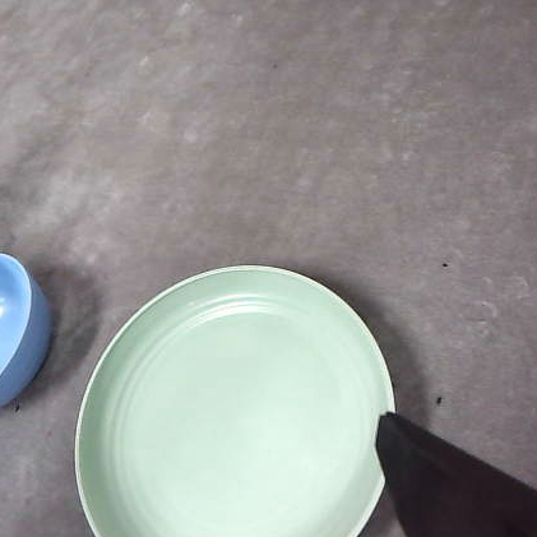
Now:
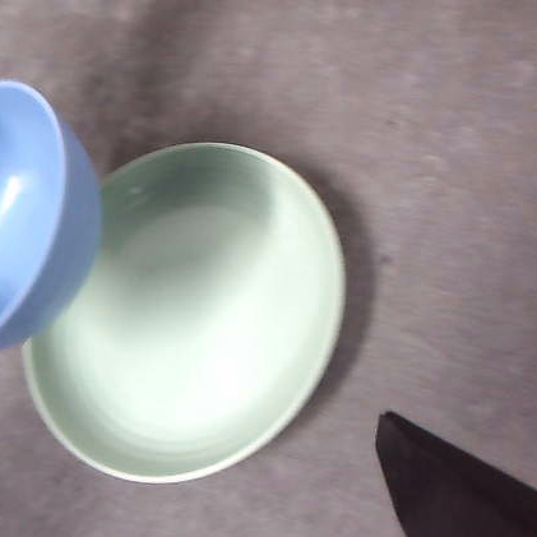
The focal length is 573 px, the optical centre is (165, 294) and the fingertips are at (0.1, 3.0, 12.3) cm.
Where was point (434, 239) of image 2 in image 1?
[488, 384]
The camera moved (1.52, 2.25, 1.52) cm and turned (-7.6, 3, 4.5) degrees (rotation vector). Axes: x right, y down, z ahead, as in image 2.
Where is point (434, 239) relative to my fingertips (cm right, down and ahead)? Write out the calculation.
Match in image 1: (488, 384)
Lens distortion: small
With the camera's turn undone = (488, 384) rotated by (7.6, -3, -4.5) degrees = (450, 282)
Parallax in y = 282 - 239 = 43 px
Pixels from centre = 282 - 294 = -12 px
Depth = (focal length × move down - pixels from centre × move ahead) / parallax = (573 × 2.25 - (-12) × 1.52) / 43 = (1289.25 - (-18.24)) / 43 = 1307.49 / 43 = 30.4 cm
Right of the camera = (x - centre x) × depth / focal length = (434 - 165) × 30.4 / 573 = 14.3 cm
Down from the camera = (y - centre y) × depth / focal length = (239 - 294) × 30.4 / 573 = -2.9 cm
Offset = (right, down, depth) - fingertips = (14.3, -2.9, 30.4) - (0.1, 3.0, 12.3) = (14.2, -5.9, 18.1) cm
If I closed now, would that point be between the fingertips? no
